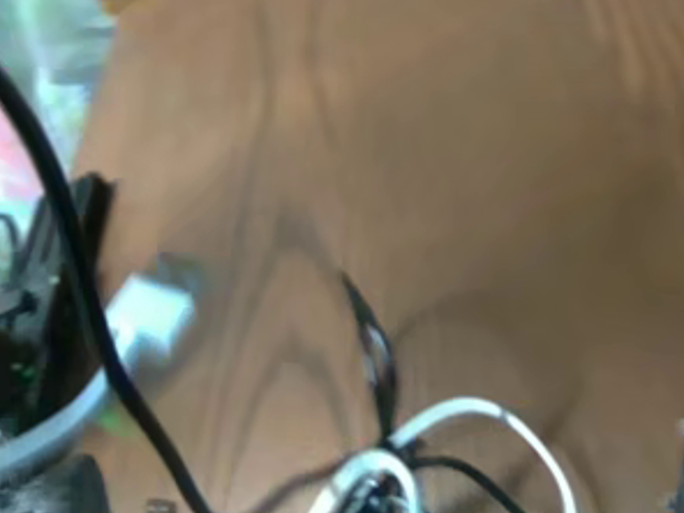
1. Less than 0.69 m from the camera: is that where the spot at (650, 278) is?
yes
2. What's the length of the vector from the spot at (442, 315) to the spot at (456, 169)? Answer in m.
0.104
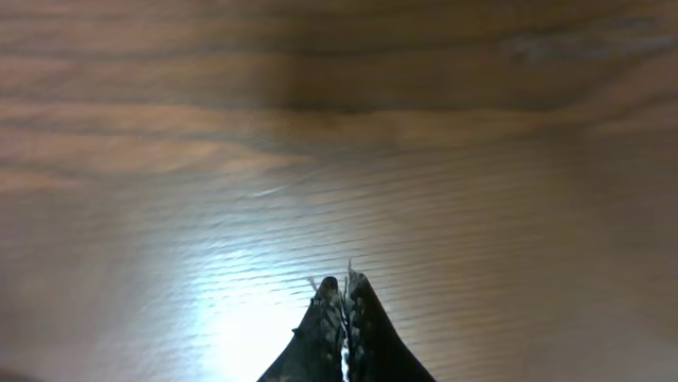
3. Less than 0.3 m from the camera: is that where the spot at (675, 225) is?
yes
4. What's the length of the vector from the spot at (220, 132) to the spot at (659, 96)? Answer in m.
0.231
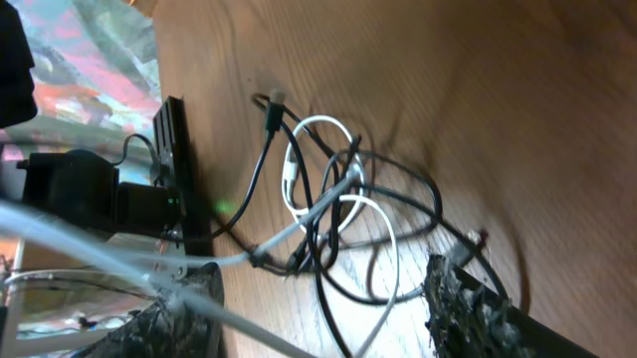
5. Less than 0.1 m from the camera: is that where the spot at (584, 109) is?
no
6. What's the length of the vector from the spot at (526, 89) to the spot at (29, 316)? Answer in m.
1.843
